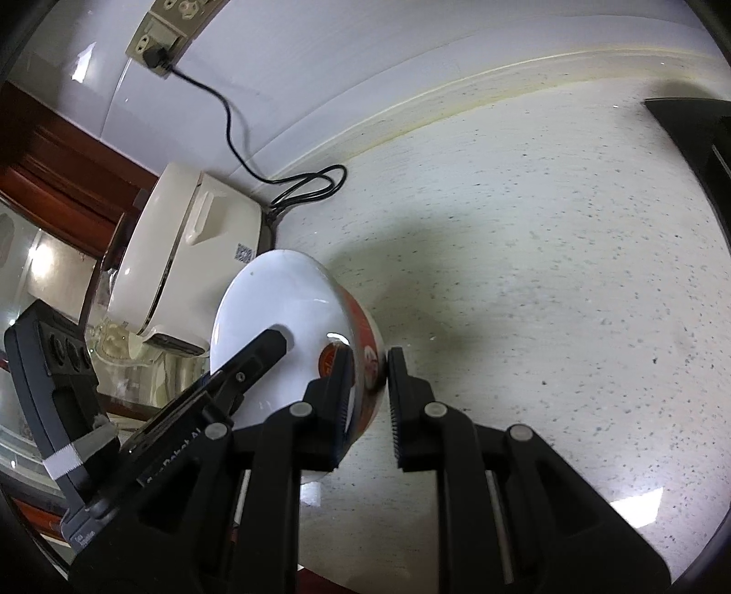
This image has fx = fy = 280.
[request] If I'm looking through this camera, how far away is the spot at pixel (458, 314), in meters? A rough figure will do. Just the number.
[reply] 0.20
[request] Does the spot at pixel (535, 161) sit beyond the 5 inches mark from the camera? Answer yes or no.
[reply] Yes.
